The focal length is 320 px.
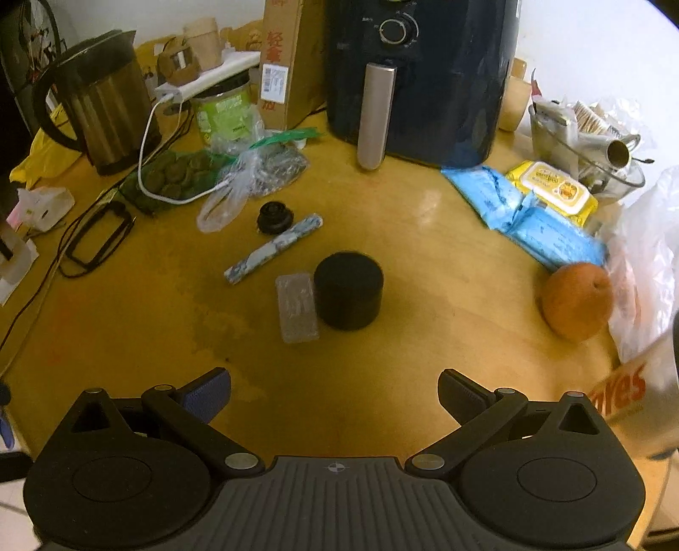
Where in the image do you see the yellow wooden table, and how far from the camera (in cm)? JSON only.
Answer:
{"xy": [425, 254], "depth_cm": 32.5}

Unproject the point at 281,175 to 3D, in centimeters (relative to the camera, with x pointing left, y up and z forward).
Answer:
(7.0, 15.4, 38.9)

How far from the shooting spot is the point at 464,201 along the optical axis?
1.227ft

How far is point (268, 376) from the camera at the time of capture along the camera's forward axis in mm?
257

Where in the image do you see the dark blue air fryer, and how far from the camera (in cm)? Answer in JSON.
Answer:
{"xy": [425, 76], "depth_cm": 29.8}

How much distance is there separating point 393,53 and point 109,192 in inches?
17.13

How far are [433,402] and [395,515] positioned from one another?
21.8 centimetres

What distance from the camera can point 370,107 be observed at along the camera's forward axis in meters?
0.31

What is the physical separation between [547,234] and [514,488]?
13.40 inches

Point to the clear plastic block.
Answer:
(296, 307)

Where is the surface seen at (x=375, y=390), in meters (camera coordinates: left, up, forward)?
(-0.032, -0.078, 0.248)

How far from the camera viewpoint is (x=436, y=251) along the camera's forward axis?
32.7 centimetres

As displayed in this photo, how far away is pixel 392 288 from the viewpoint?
11.90 inches

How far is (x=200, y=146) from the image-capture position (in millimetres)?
469

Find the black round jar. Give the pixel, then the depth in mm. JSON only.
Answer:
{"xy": [349, 290], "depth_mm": 250}

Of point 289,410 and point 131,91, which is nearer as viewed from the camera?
point 289,410

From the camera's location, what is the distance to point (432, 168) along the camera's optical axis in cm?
41.1

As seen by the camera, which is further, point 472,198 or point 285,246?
point 472,198

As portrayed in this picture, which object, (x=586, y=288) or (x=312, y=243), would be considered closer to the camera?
(x=586, y=288)

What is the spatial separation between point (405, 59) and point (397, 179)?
16.2 centimetres

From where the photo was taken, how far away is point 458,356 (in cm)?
26.1
